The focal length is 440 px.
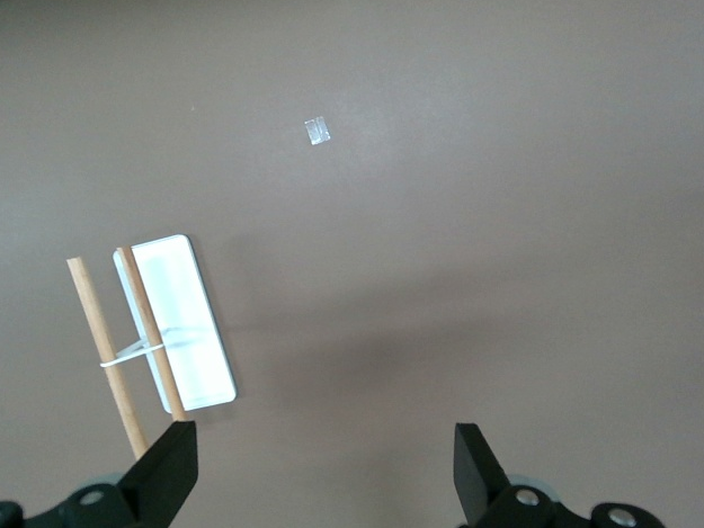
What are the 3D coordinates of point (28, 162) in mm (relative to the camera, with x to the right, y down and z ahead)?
(-426, -134, 574)

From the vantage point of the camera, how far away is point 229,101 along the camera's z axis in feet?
1.79

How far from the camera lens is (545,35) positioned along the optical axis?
19.99 inches

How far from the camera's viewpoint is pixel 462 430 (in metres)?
0.14

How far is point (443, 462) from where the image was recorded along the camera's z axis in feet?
1.97

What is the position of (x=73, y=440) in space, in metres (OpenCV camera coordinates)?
(-0.407, 0.259, 0.634)

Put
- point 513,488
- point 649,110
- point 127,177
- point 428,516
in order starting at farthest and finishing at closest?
point 428,516, point 127,177, point 649,110, point 513,488

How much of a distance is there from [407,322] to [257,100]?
339 mm

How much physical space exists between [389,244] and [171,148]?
30.4 cm

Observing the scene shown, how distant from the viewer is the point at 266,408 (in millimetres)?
606

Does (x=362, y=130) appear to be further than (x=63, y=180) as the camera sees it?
No

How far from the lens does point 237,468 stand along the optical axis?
624 millimetres

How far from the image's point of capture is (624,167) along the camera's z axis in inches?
20.64

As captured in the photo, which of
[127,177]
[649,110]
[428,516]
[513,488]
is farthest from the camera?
[428,516]

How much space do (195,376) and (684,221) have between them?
66.2cm

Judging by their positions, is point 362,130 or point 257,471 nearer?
point 362,130

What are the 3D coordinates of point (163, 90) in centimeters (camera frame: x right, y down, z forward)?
(-23.6, -21.8, 54.8)

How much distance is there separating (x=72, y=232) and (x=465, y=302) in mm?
531

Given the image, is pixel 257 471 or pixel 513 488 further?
pixel 257 471

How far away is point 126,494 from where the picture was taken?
0.11 m

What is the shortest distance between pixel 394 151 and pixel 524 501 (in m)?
0.48

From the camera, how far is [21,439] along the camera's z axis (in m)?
0.64

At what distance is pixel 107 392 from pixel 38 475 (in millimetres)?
181
